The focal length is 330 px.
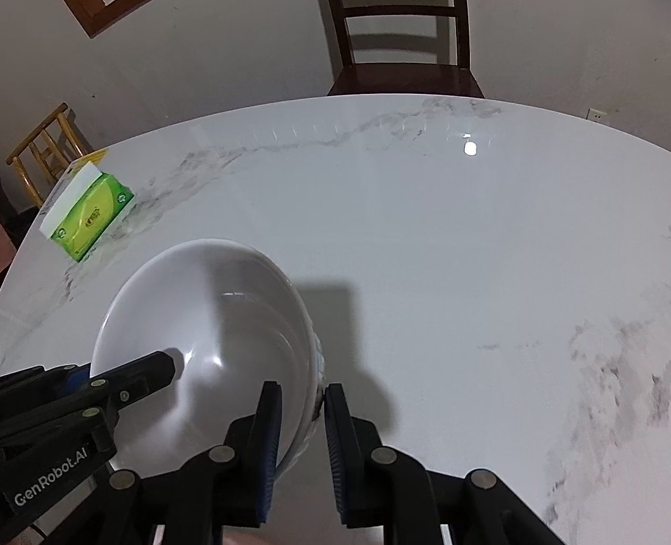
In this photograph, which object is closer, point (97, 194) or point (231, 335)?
point (231, 335)

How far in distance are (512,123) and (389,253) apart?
265 mm

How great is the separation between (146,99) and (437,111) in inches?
45.31

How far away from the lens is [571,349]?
209 millimetres

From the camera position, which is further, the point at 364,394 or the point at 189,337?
the point at 364,394

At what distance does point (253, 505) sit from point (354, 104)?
0.463 meters

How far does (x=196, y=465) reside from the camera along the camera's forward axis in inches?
2.57

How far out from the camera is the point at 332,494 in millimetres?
192

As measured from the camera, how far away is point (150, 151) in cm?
48.5

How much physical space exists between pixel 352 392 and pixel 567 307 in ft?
0.641

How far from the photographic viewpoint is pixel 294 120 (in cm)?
42.2

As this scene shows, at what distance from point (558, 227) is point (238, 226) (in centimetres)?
33.0

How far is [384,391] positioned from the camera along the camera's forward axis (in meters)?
0.225

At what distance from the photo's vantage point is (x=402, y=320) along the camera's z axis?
0.821 feet

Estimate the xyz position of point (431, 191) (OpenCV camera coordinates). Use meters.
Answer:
(0.097, -0.081, 0.311)

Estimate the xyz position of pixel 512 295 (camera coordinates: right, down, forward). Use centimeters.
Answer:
(14.7, 1.5, 24.3)

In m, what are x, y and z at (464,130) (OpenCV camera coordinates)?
(0.160, -0.175, 0.352)

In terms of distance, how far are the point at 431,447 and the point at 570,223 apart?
0.818 ft

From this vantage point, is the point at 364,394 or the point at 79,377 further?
the point at 364,394

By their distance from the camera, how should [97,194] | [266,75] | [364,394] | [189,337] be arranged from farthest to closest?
[266,75] > [97,194] > [364,394] > [189,337]

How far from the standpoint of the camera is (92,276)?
14.08 inches

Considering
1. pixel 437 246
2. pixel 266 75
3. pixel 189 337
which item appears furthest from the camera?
pixel 266 75

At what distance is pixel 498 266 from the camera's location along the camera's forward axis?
0.258m
